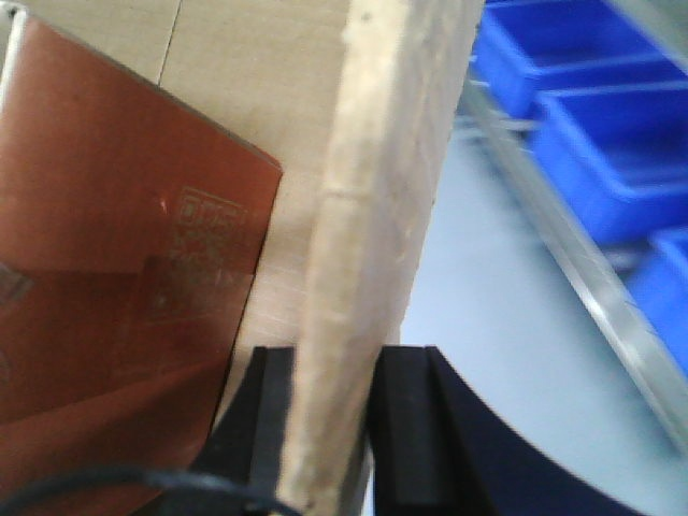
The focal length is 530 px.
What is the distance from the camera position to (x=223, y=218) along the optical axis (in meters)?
0.174

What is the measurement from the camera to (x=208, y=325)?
0.187 m

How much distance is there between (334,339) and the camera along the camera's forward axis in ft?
0.226

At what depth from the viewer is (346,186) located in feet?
0.218

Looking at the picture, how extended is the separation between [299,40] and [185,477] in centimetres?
25.4

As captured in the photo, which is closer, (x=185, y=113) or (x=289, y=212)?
(x=185, y=113)

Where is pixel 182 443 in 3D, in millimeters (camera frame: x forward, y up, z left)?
(210, -80, 63)

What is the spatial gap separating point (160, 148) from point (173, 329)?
5.2 cm

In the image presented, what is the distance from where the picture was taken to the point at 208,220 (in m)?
0.163

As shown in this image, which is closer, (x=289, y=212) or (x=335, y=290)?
(x=335, y=290)

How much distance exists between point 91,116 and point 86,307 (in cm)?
3.8

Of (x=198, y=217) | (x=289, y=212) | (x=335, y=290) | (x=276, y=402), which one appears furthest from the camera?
(x=289, y=212)

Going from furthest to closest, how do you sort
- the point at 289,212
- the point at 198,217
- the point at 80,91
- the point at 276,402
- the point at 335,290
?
the point at 289,212 > the point at 198,217 > the point at 80,91 > the point at 276,402 > the point at 335,290

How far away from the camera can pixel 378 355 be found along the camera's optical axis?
99 millimetres

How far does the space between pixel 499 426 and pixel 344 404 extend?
0.025m

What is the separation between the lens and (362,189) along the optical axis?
67mm

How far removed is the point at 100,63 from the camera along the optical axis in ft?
0.410

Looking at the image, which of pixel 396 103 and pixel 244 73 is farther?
pixel 244 73

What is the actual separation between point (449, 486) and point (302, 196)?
208 mm

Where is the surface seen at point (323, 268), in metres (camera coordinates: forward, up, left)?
(0.068, -0.004, 0.003)

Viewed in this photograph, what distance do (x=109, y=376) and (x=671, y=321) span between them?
1.115 m

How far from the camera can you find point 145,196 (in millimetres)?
120

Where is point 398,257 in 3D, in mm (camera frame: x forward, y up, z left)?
(111, -4, -11)
